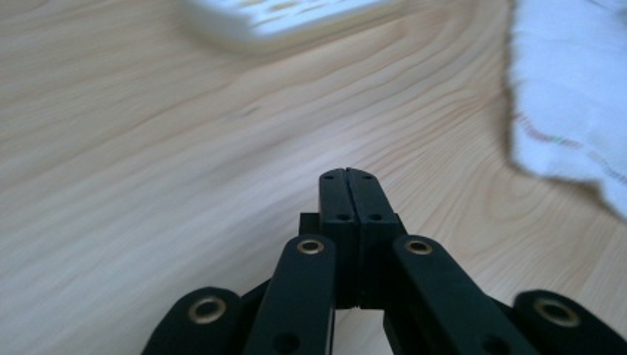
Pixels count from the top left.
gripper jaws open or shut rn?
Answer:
shut
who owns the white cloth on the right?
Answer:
can't tell from the photo
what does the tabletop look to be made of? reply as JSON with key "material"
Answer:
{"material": "wood or wood-look laminate"}
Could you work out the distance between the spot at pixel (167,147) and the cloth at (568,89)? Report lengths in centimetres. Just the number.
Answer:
23.9
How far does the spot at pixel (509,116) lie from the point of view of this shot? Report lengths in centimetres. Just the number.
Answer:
19.1
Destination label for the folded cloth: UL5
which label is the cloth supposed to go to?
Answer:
The cloth should go to UL5.
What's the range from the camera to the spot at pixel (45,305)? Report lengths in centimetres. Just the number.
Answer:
9.6
